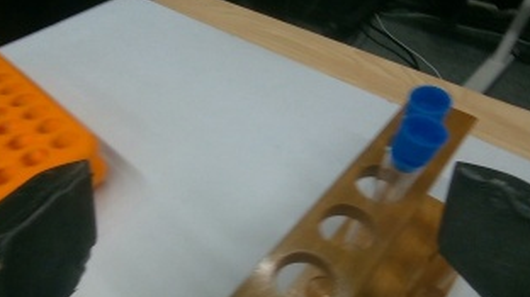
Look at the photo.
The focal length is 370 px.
the blue cap at x=420, y=138 longest visible dimension: 2 cm.
depth to the blue cap at x=420, y=138: 13 cm.
